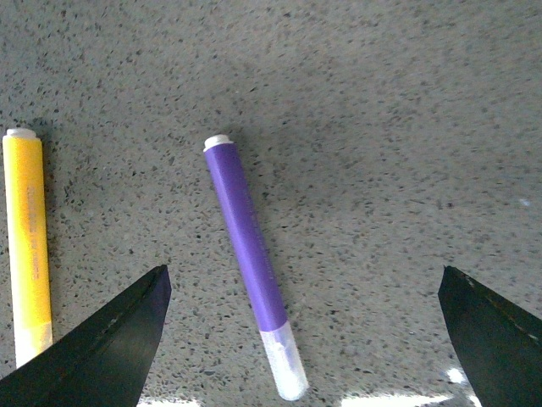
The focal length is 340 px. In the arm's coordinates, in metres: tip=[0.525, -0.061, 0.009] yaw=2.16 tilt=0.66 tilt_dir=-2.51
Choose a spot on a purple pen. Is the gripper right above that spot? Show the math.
Purple pen: at (221, 152)
Where the gripper would land: (291, 269)
Gap right in the picture ≈ -0.034 m
Gap up in the picture ≈ 0.054 m
Picture right, in the arm's axes = (cos(yaw), sin(yaw)) = (cos(2.16), sin(2.16)) = (-0.556, 0.831)
Picture up, in the arm's axes = (-sin(yaw), cos(yaw)) = (-0.831, -0.556)
Move = gap right × picture right + gap up × picture up = -0.034 × (-0.556, 0.831) + 0.054 × (-0.831, -0.556) = (-0.026, -0.058) m
New position = tip + move = (0.525, -0.061) + (-0.026, -0.058) = (0.499, -0.119) m
Length of the move = √((-0.026)² + (-0.058)²) = 0.064 m
Lined up (within 0.02 m)? 0.064 ≥ 0.02, so no
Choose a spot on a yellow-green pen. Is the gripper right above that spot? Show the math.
Yellow-green pen: at (23, 156)
Where the gripper would land: (291, 269)
Gap right in the picture ≈ -0.128 m
Gap up in the picture ≈ 0.051 m
Picture right, in the arm's axes = (cos(yaw), sin(yaw)) = (cos(2.16), sin(2.16)) = (-0.556, 0.831)
Picture up, in the arm's axes = (-sin(yaw), cos(yaw)) = (-0.831, -0.556)
Move = gap right × picture right + gap up × picture up = -0.128 × (-0.556, 0.831) + 0.051 × (-0.831, -0.556) = (0.029, -0.135) m
New position = tip + move = (0.525, -0.061) + (0.029, -0.135) = (0.554, -0.196) m
Length of the move = √(0.029² + (-0.135)²) = 0.138 m
Lined up (within 0.02 m)? 0.138 ≥ 0.02, so no
